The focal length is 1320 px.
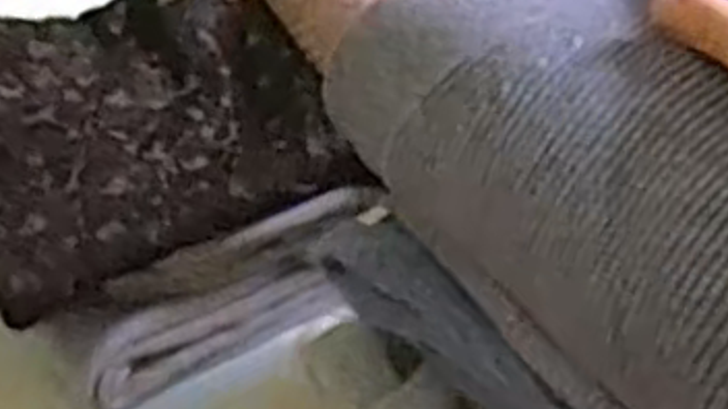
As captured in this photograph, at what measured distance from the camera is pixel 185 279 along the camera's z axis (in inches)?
31.59

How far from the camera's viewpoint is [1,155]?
30.27 inches

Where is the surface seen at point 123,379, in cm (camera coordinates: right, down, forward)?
(-14.1, 10.2, 77.9)

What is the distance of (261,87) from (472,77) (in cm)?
31.0

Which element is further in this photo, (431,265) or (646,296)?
(431,265)

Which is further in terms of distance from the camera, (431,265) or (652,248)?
(431,265)

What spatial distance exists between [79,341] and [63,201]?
0.095 meters

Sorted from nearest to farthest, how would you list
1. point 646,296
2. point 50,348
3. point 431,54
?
1. point 646,296
2. point 431,54
3. point 50,348

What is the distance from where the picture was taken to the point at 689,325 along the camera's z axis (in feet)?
1.486

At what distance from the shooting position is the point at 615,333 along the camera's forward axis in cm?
47.6

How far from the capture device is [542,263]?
510 millimetres

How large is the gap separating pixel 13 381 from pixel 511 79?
40.6 centimetres

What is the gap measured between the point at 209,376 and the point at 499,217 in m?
0.310

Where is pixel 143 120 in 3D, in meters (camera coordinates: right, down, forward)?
(-0.136, -0.052, 0.821)

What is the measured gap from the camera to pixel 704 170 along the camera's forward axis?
48.3 cm

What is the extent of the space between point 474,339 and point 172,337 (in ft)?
0.828

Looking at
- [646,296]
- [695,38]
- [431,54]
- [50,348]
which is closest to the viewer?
[646,296]

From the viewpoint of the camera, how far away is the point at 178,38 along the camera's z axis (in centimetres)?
87.2

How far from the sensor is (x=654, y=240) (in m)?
0.472

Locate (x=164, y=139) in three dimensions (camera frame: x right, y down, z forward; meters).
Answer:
(-0.121, -0.039, 0.804)

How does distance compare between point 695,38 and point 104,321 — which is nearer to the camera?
point 695,38

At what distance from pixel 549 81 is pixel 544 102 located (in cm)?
1.1

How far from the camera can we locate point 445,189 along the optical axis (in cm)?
55.0
